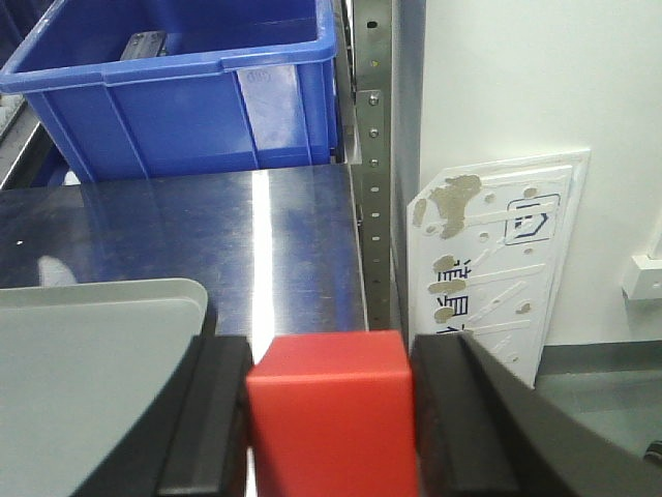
The depth of pixel (80, 416) is 34.7cm.
The distance between the camera and pixel (185, 417) comes out to 8.7cm.
In this image, the depth of pixel (177, 152) is roughly 58.7cm.
Pixel (25, 473) has a depth from the camera of 31.9cm.
The range from the camera to pixel (452, 222) is 88.8cm.
The camera is separated from pixel (142, 151) by 58.4cm.
By my estimate, pixel (237, 368) is 10.0cm from the camera.
